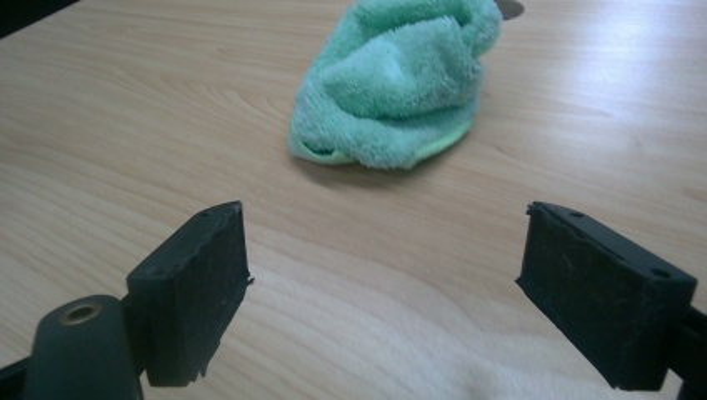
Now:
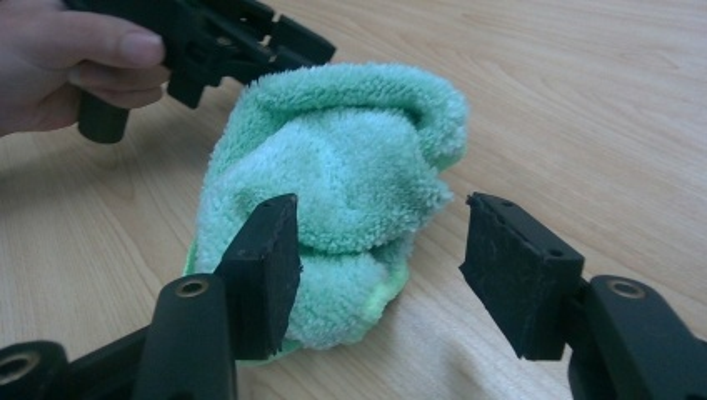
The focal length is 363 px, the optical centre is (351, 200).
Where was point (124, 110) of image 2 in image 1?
out of view
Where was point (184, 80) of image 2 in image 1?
out of view
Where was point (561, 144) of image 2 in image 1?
[270, 152]
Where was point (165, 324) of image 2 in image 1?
on the gripper
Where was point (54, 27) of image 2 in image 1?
out of view
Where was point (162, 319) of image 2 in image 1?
on the gripper
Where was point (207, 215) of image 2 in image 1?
moved
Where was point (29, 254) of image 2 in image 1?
out of view
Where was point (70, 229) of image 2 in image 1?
out of view
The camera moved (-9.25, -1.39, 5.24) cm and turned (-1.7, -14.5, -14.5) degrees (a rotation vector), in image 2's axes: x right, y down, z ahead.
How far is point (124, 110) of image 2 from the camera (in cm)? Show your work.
In image 1: out of view, so can't triangulate
Depth ≈ 20.8 cm
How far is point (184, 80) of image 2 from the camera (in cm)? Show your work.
In image 1: out of view, so can't triangulate
Depth ≈ 19.2 cm
